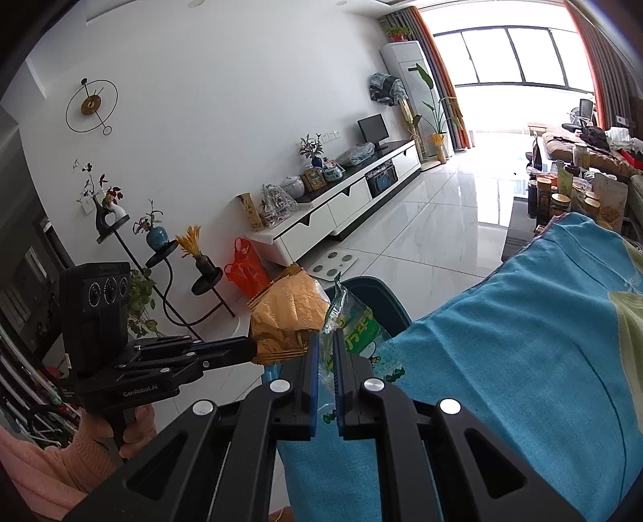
[request] Which is closer to the camera if you compare pixel (x=419, y=162) and pixel (x=479, y=317)?
[reply] Pixel (x=479, y=317)
[request] How far back from the lens is pixel (x=312, y=85)?
[reply] 1.85m
[request] Less than 4.5m between the lens and pixel (x=347, y=153)?
[reply] Yes
[request] farther from camera: pixel (x=271, y=297) or pixel (x=240, y=222)?
[reply] Pixel (x=240, y=222)
[request] Tell me if pixel (x=413, y=162) is nearer to the camera than 1.6m.
[reply] No
